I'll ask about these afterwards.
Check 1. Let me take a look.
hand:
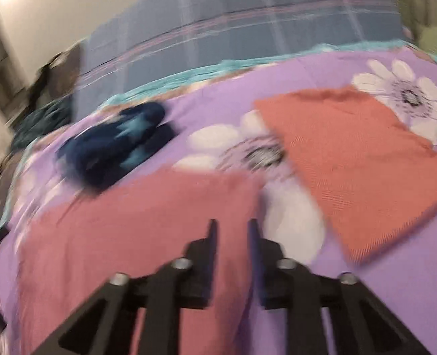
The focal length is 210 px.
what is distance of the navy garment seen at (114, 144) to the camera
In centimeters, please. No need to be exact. In camera coordinates, the navy garment seen at (114, 144) has a depth of 30 cm.
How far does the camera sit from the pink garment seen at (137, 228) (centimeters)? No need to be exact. In this image, the depth of the pink garment seen at (137, 228) is roughly 21 cm.
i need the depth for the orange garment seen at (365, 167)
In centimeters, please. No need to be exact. The depth of the orange garment seen at (365, 167) is 16 cm.
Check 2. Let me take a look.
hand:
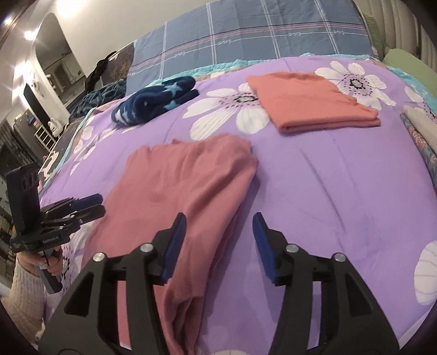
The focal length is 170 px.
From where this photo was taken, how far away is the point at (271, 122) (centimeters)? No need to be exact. From where the picture was taken, the point at (271, 122) is about 22 cm away.
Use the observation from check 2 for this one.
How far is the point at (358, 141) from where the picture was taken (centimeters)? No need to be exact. The image puts the point at (358, 141) at a depth of 15 cm.
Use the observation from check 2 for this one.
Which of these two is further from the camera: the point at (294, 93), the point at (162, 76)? Out of the point at (294, 93) and the point at (162, 76), the one further from the camera is the point at (162, 76).
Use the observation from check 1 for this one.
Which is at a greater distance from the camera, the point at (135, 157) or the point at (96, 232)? For the point at (135, 157) versus the point at (96, 232), the deeper object is the point at (135, 157).
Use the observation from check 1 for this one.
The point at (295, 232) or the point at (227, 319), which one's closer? Checking the point at (227, 319) against the point at (295, 232), the one with less depth is the point at (227, 319).
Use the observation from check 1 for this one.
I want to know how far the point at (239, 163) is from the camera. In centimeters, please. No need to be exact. The point at (239, 163) has a depth from the camera of 23 cm.
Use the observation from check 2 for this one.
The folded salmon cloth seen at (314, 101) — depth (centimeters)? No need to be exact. In camera coordinates, the folded salmon cloth seen at (314, 101) has a depth of 22 cm.
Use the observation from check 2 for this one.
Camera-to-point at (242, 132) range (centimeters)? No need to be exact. Seen from the camera, the point at (242, 132) lies at a depth of 22 cm.
